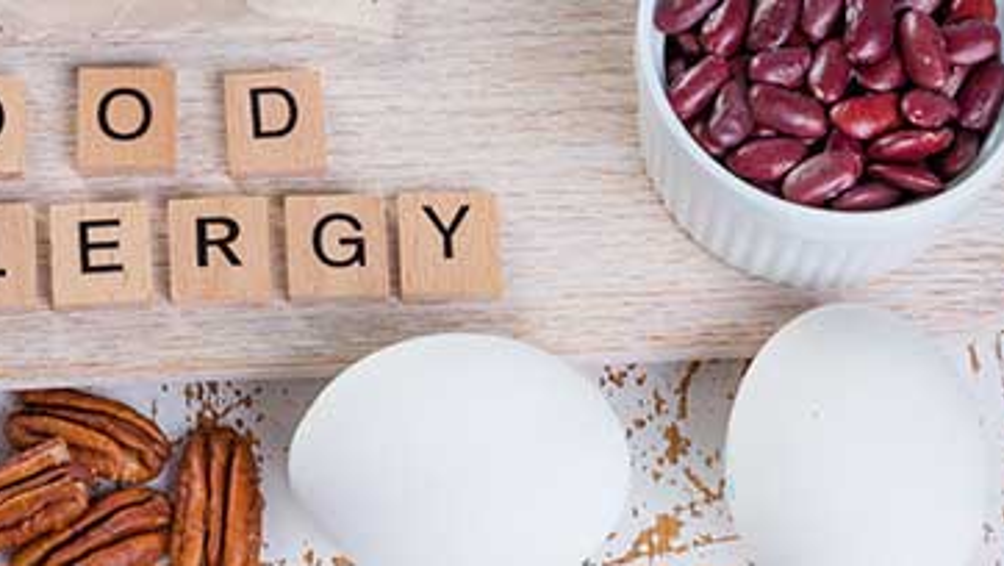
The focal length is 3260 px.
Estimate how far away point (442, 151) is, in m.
0.613
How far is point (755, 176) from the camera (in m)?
0.574
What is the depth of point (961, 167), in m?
0.572
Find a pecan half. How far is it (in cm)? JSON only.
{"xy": [92, 434], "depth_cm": 60.9}
